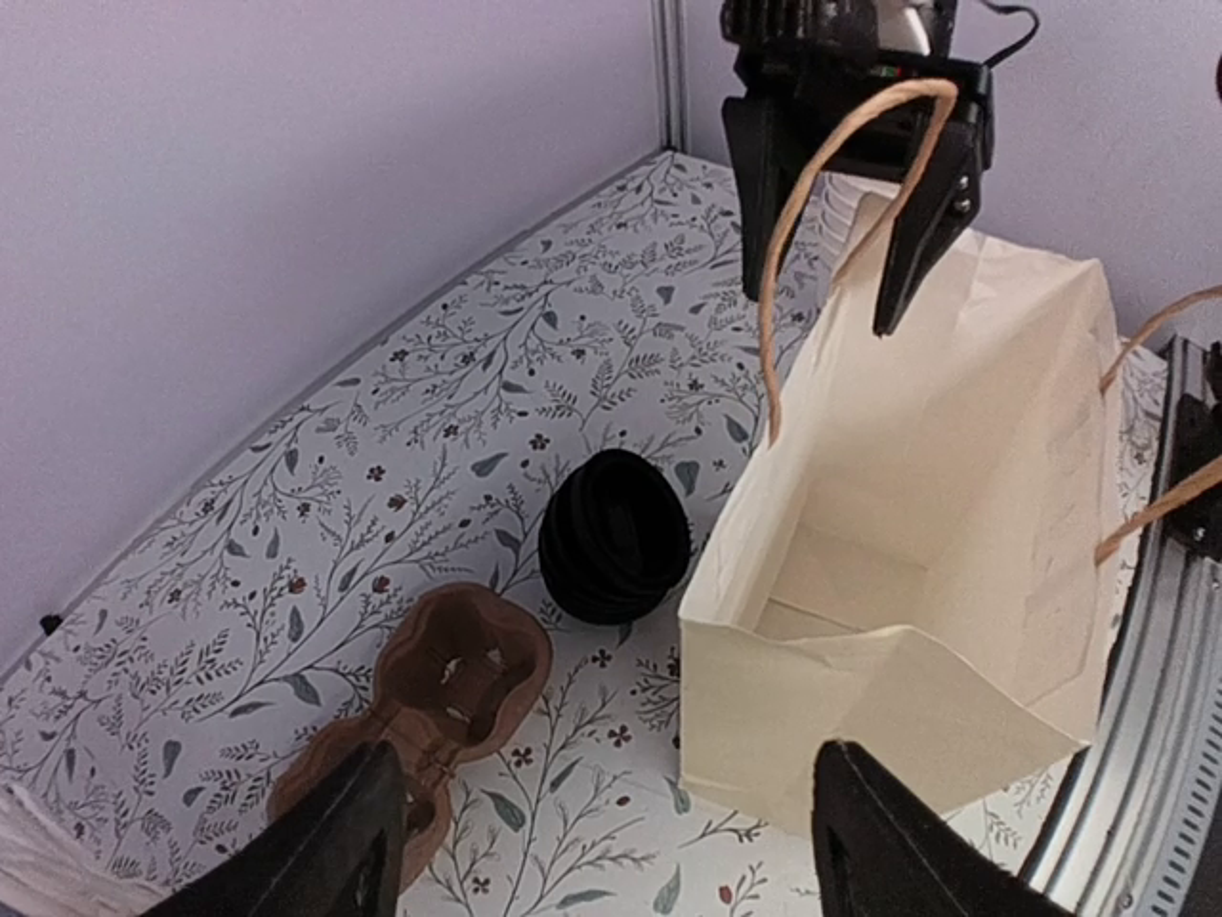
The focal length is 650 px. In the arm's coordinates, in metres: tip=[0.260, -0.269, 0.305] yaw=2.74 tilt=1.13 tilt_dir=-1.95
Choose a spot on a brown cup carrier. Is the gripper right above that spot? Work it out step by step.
Brown cup carrier: pixel (461, 677)
Where the gripper would land: (641, 865)
Gap right in the picture ≈ -0.117 m
Gap up in the picture ≈ 0.123 m
Picture right, in the arm's axes = (cos(yaw), sin(yaw)) = (cos(2.74), sin(2.74)) = (-0.920, 0.391)
Picture up, in the arm's axes = (-sin(yaw), cos(yaw)) = (-0.391, -0.920)
Move = gap right * picture right + gap up * picture up = -0.117 * (-0.920, 0.391) + 0.123 * (-0.391, -0.920) = (0.060, -0.159) m
Target = tip + move = (0.260, -0.269) + (0.060, -0.159) = (0.320, -0.428) m
Length of the move = sqrt(0.060^2 + (-0.159)^2) = 0.170 m
Lined up (within 0.02 m)? 0.170 >= 0.02, so no
